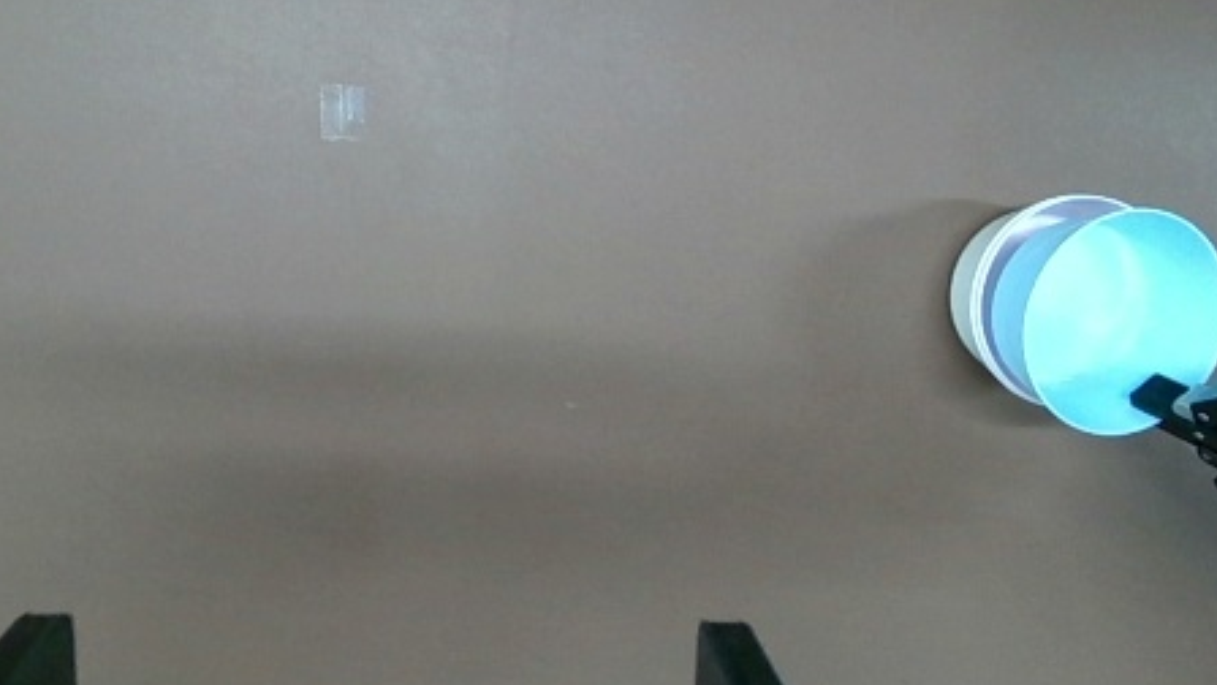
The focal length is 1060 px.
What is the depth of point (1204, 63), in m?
0.62
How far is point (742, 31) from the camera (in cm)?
59.7
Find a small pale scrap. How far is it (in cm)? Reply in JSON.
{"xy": [343, 101], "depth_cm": 58.4}
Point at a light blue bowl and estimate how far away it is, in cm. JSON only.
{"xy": [1115, 300], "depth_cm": 60.5}
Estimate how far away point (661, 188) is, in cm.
60.0
